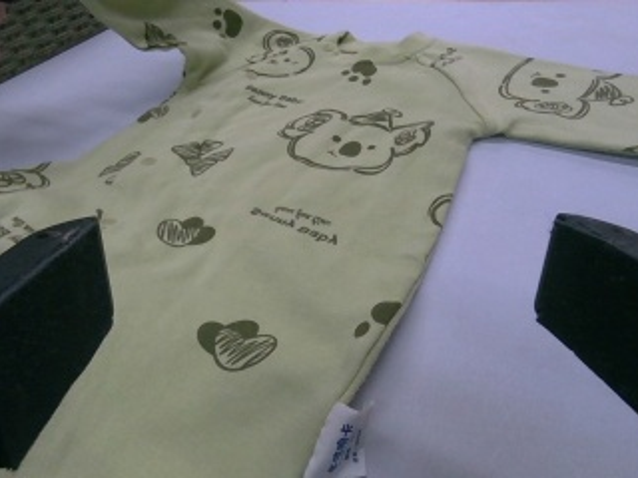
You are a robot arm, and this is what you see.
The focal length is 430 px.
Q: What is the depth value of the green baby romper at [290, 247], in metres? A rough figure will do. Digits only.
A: 0.21
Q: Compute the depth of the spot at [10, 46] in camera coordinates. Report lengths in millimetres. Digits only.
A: 435
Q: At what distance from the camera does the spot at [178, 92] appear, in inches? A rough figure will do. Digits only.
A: 14
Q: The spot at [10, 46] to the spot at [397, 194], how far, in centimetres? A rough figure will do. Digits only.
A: 46
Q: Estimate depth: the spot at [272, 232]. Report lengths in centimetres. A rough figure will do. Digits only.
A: 22
